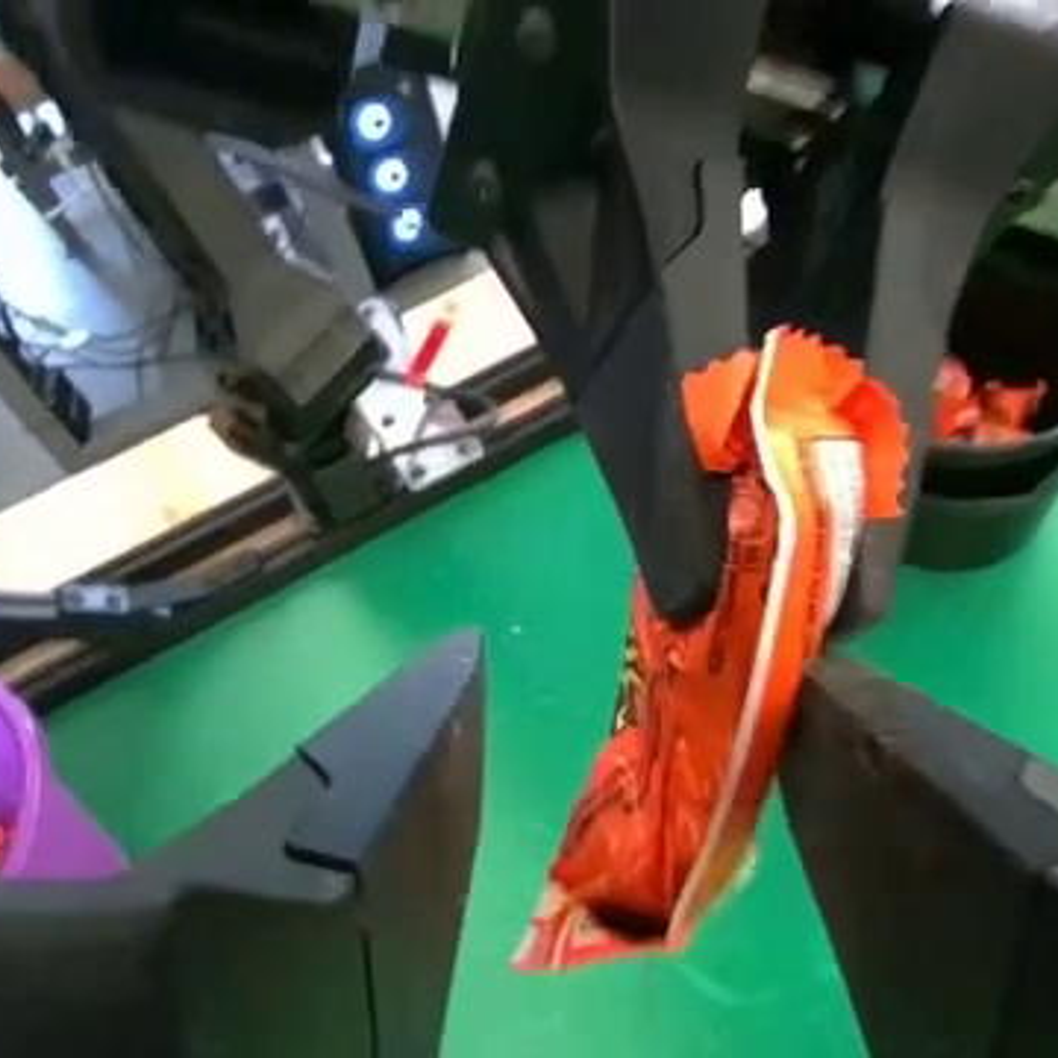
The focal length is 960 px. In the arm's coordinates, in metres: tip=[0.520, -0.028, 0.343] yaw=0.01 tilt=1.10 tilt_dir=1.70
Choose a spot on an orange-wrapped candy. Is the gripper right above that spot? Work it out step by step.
Orange-wrapped candy: at (797, 427)
Spot straight below the gripper: (653, 685)
Gap right in the image ≈ 0.019 m
Gap up in the image ≈ 0.015 m
Image right, in the arm's axes = (cos(yaw), sin(yaw)) = (cos(0.01), sin(0.01)) = (1.000, 0.010)
Image up, in the arm's axes = (-sin(yaw), cos(yaw)) = (-0.010, 1.000)
Move = gap right × image right + gap up × image up = 0.019 × (1.000, 0.010) + 0.015 × (-0.010, 1.000) = (0.019, 0.015) m
Goal = tip + move = (0.520, -0.028) + (0.019, 0.015) = (0.539, -0.013) m
Length of the move = √(0.019² + 0.015²) = 0.024 m
Lined up (within 0.02 m)? 0.024 ≥ 0.02, so no
